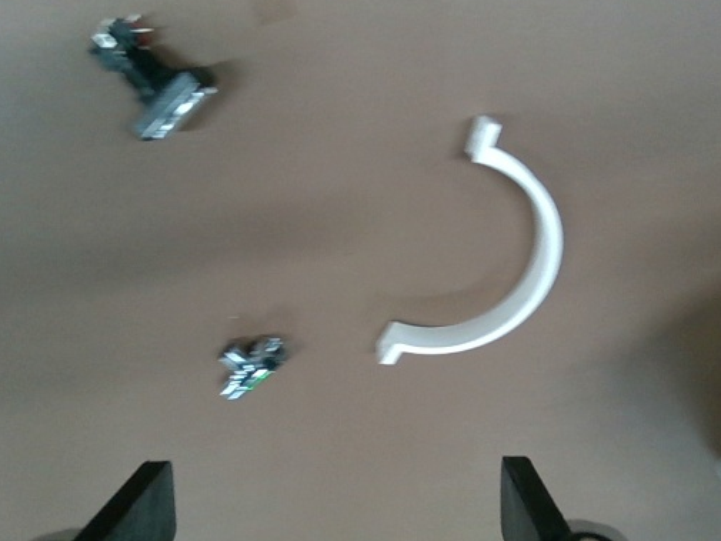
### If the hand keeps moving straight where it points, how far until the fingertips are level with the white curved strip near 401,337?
24.9 centimetres more.

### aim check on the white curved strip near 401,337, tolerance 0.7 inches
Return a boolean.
False

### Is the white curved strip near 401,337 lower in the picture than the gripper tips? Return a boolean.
False.

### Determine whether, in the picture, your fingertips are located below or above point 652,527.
The fingertips appear above point 652,527 in the picture.

